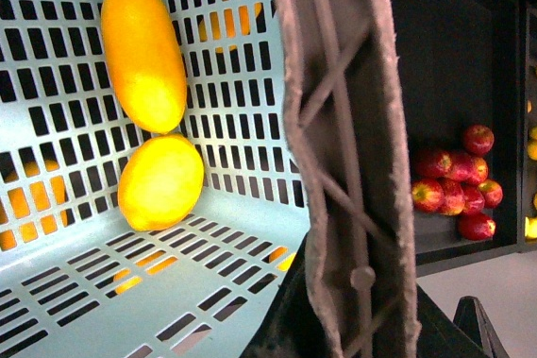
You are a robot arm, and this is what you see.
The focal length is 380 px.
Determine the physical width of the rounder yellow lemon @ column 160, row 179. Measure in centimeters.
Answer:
Best guess: 7.3 cm.
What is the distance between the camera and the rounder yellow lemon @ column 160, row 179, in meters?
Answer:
Looks like 0.280 m.
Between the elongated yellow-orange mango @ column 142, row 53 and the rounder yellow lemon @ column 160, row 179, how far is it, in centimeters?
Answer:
They're about 9.1 cm apart.
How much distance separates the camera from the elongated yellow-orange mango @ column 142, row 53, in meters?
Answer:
It's about 0.256 m away.
